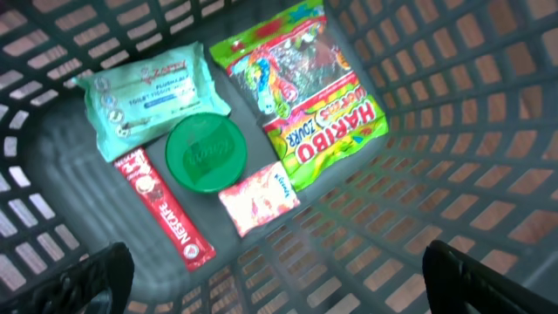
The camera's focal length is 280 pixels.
**What's the left-right separation from the fingertips to the teal packet at (x=144, y=94)?**
0.127 m left

**How far should the end effector advance along its axis to be level with the teal packet at (x=144, y=94)?**
0.193 m

**Which horizontal and vertical shift centers the end effector on the colourful packet at (x=282, y=58)?**
0.002 m right; 0.035 m up

**How far in the gripper's pointing direction does the colourful packet at (x=282, y=58) lie beyond the fingertips?**
0.245 m

**Please report the up or down distance, in the wrist camera image, between the gripper's pointing line and the teal packet at (x=144, y=94).**
0.009 m up

